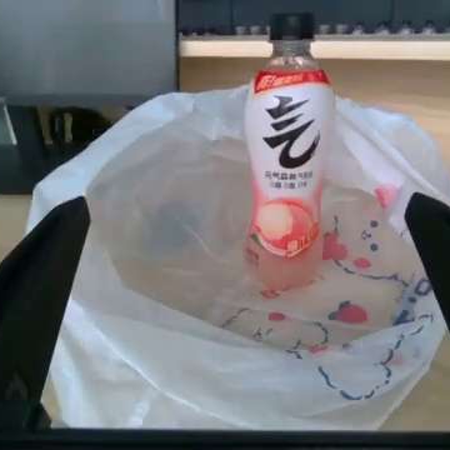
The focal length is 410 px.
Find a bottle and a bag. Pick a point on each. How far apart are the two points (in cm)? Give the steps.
Bottle: at (290, 110), depth ≈ 25.5 cm
Bag: at (193, 349), depth ≈ 23.7 cm
Difference across the image ≈ 15.6 cm
Depth difference = 25.5 − 23.7 = 1.8 cm
Total distance = √(difference across the image² + depth difference²) = √(15.6² + 1.8²) = 15.7 cm
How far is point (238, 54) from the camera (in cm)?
48.3
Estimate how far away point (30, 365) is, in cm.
8.1
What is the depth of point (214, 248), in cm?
37.3
